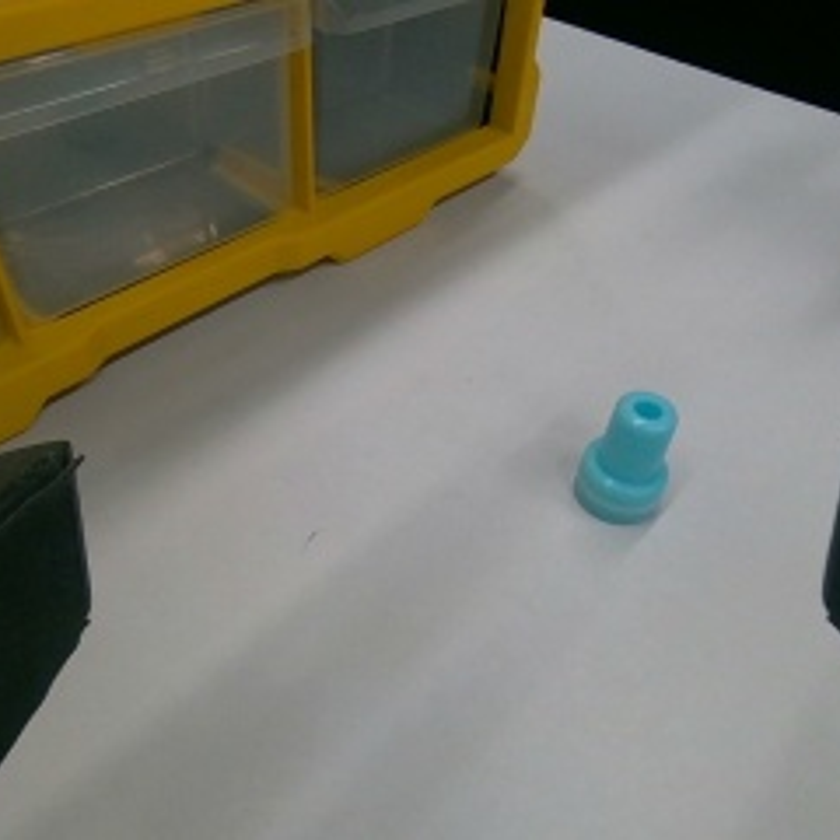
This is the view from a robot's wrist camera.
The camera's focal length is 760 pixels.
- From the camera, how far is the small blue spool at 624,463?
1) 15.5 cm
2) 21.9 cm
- 2
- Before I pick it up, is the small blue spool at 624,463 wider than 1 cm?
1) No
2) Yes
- 2
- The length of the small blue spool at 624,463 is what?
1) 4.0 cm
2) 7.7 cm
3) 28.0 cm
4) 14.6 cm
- 1
